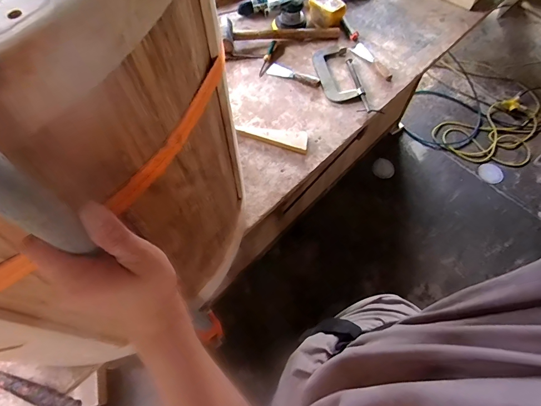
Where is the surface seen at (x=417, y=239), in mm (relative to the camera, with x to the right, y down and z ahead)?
(702, 174, 1631)

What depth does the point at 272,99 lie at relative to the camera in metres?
0.939

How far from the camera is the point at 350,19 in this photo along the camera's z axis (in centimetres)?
103.6

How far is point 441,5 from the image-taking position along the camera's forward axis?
3.463 ft

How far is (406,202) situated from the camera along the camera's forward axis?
170.4cm

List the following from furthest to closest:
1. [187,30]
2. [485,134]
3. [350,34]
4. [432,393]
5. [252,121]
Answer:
[485,134] > [350,34] > [252,121] > [187,30] > [432,393]

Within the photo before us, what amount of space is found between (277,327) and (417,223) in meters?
0.826

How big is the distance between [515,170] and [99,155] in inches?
79.09

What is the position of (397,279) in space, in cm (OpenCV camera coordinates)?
(59.2, 35.7, 159.9)

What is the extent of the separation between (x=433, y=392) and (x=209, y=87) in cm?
35.9

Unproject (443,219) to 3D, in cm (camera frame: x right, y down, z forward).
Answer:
(82.6, 8.1, 163.1)

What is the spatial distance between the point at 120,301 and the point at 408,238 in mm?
1590

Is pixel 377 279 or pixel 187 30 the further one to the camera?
pixel 377 279

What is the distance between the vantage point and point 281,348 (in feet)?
4.747

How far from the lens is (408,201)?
5.581 ft

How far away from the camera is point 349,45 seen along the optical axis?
39.94 inches

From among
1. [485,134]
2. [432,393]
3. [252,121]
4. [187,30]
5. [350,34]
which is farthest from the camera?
[485,134]

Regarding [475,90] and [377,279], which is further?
[475,90]

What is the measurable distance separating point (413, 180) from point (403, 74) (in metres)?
0.905

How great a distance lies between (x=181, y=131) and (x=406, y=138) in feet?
5.543

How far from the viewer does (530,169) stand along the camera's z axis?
66.25 inches

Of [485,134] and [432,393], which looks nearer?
[432,393]

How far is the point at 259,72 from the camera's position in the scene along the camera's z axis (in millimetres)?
959
